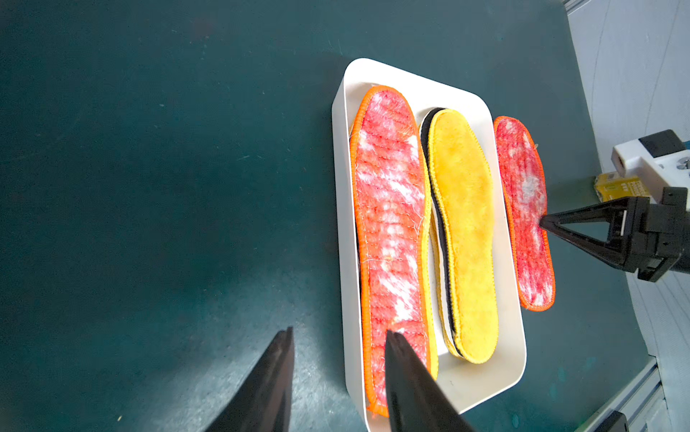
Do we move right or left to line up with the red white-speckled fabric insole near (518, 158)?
right
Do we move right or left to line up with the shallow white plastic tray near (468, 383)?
right
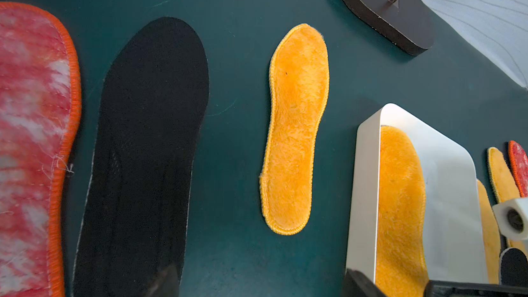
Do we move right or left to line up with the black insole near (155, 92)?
left
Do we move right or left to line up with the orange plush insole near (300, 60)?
right
